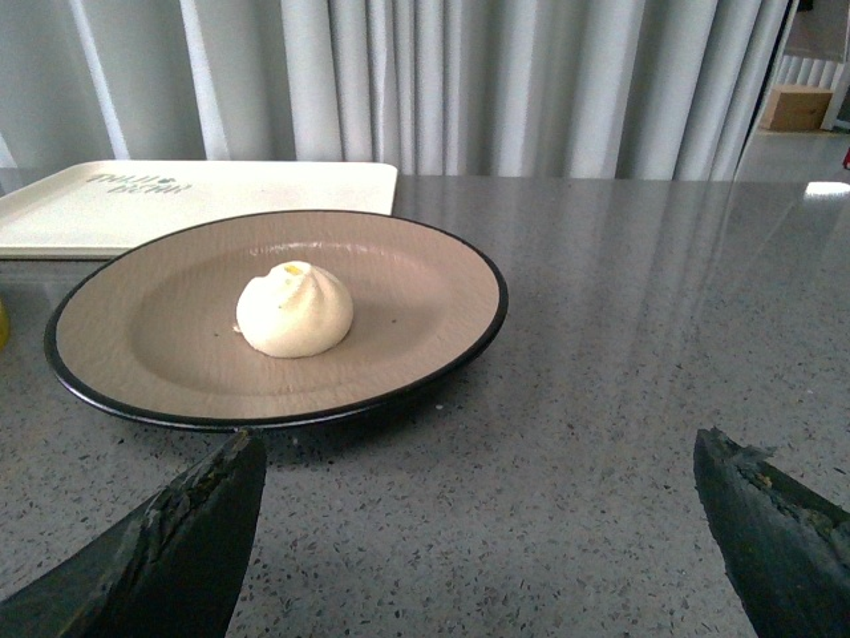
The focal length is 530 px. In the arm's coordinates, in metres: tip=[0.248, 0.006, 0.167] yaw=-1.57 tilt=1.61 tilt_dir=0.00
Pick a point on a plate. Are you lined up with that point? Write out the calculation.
Plate: at (142, 342)
Where the gripper would land, going straight down: below the image
Gap right in the image ≈ -0.148 m
Gap up in the image ≈ 0.146 m
Image right, in the arm's axes = (cos(yaw), sin(yaw)) = (cos(-1.57), sin(-1.57)) = (0.001, -1.000)
Image up, in the arm's axes = (-sin(yaw), cos(yaw)) = (1.000, 0.001)
Move = gap right × image right + gap up × image up = -0.148 × (0.001, -1.000) + 0.146 × (1.000, 0.001) = (0.146, 0.148) m
New position = tip + move = (0.248, 0.006) + (0.146, 0.148) = (0.394, 0.154) m
Length of the move = √(0.146² + 0.148²) = 0.208 m
Lined up (within 0.02 m)? 0.208 ≥ 0.02, so no
